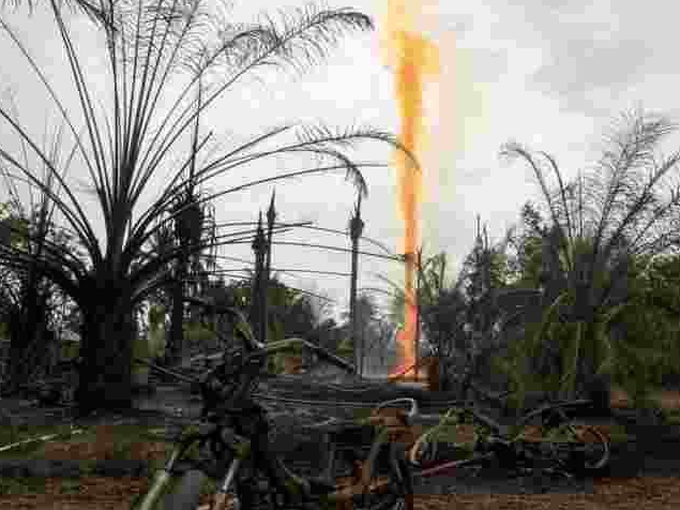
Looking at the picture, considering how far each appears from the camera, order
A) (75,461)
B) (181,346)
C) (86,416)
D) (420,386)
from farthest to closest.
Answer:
(420,386) > (181,346) > (86,416) > (75,461)

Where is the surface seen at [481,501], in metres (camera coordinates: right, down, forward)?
(1.33, 2.33, 5.88)

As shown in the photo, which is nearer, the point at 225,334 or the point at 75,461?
the point at 225,334

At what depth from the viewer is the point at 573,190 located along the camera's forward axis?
1167cm

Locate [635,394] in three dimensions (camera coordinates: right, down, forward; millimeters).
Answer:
(4576, 2163, 9585)

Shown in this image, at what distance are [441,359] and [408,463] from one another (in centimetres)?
1071

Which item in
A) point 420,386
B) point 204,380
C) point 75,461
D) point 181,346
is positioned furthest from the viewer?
point 420,386

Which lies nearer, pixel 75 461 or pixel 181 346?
pixel 75 461

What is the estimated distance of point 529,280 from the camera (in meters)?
14.5

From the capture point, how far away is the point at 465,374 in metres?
13.3

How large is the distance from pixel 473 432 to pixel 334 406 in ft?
25.3

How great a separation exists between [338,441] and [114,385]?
6.23 meters

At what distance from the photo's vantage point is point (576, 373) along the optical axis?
32.4ft

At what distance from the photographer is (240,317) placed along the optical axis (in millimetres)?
2809

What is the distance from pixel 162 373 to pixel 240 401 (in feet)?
1.74

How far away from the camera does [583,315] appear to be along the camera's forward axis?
10.8 meters

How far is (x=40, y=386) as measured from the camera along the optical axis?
13.0 m

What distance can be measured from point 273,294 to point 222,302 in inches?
1247

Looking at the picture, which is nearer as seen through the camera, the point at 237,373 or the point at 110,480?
the point at 237,373

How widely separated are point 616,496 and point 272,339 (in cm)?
2271

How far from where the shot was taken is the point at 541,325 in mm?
10324

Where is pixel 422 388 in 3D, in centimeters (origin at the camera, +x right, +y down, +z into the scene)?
(210, 339, 1609)

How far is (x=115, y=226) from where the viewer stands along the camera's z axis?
904 centimetres
